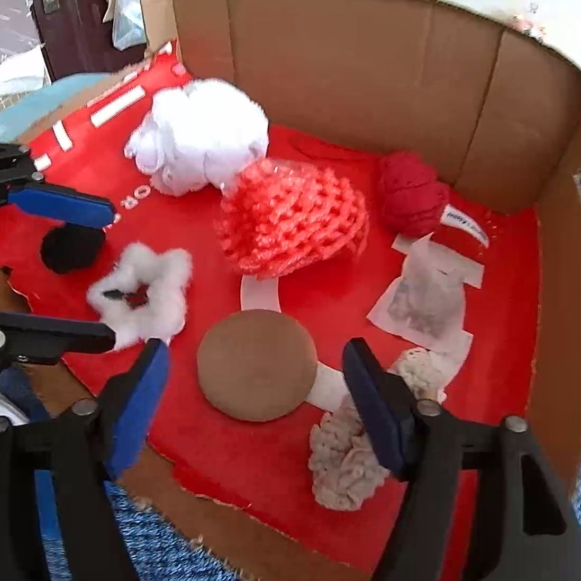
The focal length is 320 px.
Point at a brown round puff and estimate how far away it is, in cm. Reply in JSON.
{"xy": [257, 372], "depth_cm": 13.8}
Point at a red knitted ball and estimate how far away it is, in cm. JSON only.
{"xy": [408, 195], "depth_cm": 17.9}
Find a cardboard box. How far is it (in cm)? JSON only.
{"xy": [360, 63], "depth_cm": 19.4}
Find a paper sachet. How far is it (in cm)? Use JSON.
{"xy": [424, 301], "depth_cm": 15.1}
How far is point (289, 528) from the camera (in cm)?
9.8
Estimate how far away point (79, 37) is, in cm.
85.9
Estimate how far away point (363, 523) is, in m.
0.096
